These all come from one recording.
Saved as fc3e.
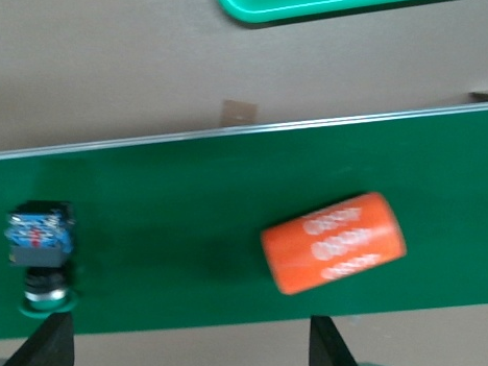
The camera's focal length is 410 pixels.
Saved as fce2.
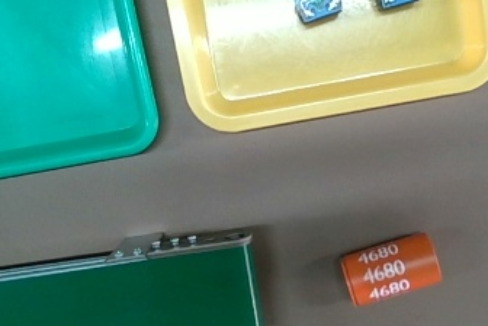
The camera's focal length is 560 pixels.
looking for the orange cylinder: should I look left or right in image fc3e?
right
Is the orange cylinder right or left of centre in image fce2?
right
